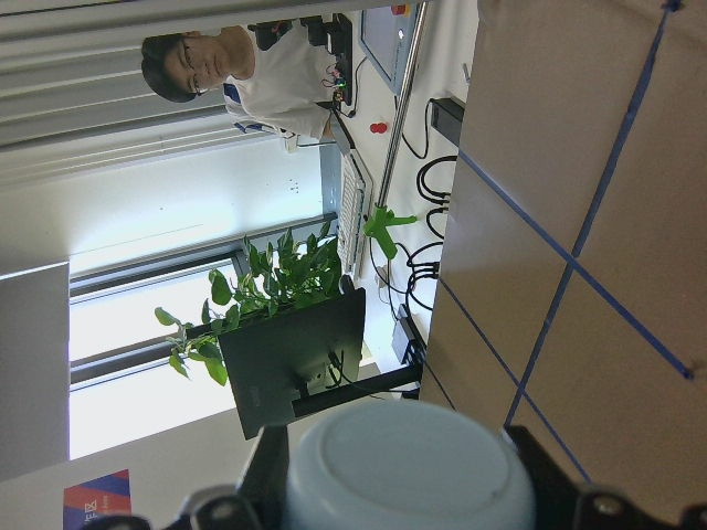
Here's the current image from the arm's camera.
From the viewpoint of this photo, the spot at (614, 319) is 0.51 metres away.
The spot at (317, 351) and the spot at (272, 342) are 0.13 metres apart.
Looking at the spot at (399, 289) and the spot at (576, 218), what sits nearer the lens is the spot at (576, 218).
